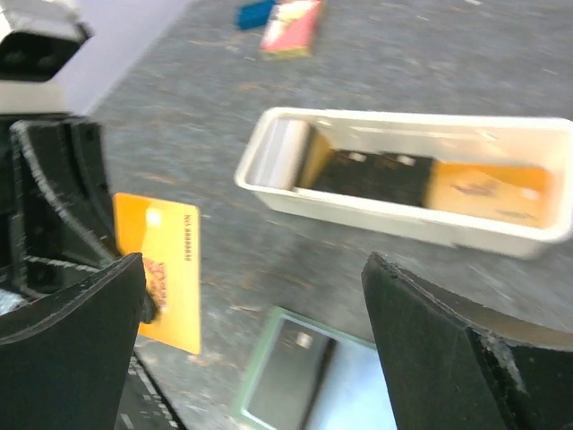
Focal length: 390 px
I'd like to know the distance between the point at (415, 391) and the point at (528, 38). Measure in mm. ~440 millimeters
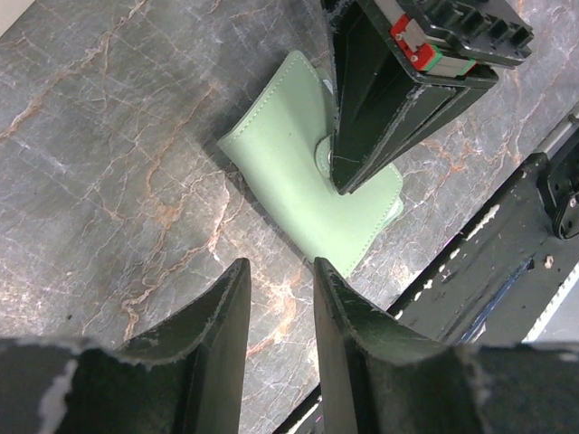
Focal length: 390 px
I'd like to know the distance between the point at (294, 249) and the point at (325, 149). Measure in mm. ~58 millimeters
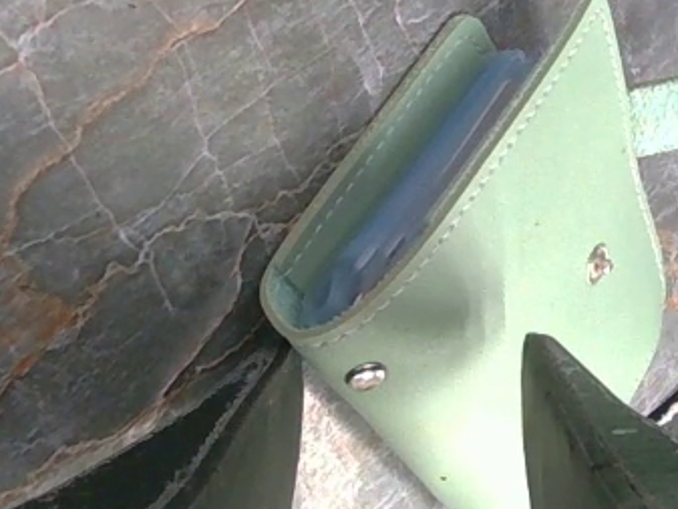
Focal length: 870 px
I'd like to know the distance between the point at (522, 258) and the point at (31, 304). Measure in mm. ~83 millimeters
